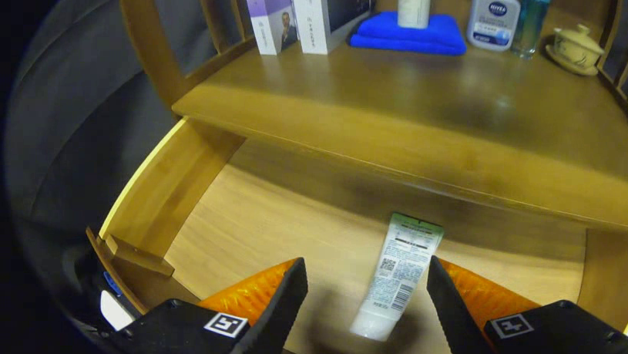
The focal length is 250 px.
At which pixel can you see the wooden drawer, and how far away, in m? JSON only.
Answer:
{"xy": [160, 184], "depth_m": 0.263}

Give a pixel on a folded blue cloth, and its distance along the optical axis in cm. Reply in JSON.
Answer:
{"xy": [406, 35], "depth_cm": 23.0}

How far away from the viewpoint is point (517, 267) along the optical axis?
175 millimetres

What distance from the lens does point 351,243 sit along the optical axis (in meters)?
0.244

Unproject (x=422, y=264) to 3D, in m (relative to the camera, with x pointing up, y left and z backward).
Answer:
(-0.096, -0.096, -0.207)

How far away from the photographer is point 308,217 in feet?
0.895

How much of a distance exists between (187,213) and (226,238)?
81 millimetres

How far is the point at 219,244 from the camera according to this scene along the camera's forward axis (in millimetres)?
277

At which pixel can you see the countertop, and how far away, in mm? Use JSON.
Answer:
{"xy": [431, 108], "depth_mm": 174}

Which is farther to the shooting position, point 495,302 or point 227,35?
point 227,35

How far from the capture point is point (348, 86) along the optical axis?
0.211 metres

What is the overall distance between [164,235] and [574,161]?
1.432ft

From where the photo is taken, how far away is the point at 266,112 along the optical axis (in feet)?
0.687

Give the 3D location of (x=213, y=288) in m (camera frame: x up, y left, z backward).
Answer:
(-0.141, 0.121, -0.243)

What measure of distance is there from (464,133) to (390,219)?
0.440 ft

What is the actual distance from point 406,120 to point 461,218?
0.470 feet

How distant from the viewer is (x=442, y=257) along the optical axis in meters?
0.210

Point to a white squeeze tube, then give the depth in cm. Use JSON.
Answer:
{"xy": [394, 274], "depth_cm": 20.7}

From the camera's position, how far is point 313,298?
0.717ft

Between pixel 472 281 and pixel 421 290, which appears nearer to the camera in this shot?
pixel 472 281

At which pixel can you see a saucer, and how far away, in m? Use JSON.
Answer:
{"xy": [571, 66], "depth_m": 0.163}

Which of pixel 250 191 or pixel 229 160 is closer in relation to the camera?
pixel 250 191

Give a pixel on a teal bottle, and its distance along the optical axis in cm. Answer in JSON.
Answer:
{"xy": [532, 15], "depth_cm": 14.8}
